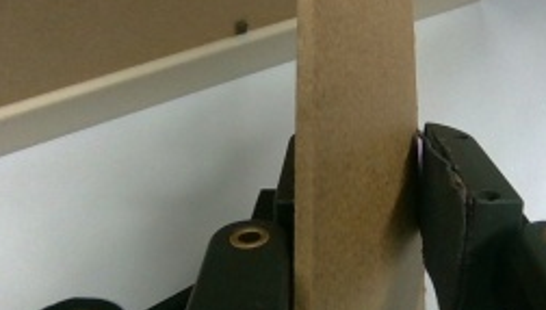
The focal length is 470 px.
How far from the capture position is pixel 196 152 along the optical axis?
0.186m

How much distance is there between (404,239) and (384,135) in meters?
0.022

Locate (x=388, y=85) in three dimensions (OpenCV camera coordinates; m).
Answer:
(0.022, -0.013, 0.088)

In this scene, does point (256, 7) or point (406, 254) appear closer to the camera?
point (406, 254)

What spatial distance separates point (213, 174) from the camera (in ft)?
0.595

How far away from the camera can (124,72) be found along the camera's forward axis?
0.184 metres

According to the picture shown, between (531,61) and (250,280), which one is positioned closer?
(250,280)

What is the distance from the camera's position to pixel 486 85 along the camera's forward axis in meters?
0.197

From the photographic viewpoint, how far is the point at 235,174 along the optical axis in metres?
0.181

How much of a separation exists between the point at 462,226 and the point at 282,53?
14.1 centimetres

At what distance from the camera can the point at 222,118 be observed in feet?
0.636

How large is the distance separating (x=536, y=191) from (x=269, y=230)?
139mm

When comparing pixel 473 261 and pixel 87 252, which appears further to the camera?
pixel 87 252

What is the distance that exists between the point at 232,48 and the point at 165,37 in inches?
1.02

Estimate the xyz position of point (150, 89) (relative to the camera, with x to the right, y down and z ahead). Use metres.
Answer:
(-0.047, -0.025, 0.191)

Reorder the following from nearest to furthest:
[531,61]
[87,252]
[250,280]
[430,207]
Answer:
[250,280]
[430,207]
[87,252]
[531,61]

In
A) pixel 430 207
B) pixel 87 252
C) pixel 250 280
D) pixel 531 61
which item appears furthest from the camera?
pixel 531 61

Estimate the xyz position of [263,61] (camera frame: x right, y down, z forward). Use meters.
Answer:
(-0.004, -0.039, 0.201)

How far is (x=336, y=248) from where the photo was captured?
0.070 metres

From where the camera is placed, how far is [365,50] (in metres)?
0.081

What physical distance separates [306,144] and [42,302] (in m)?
0.132

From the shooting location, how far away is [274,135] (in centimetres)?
18.8

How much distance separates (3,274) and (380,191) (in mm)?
141
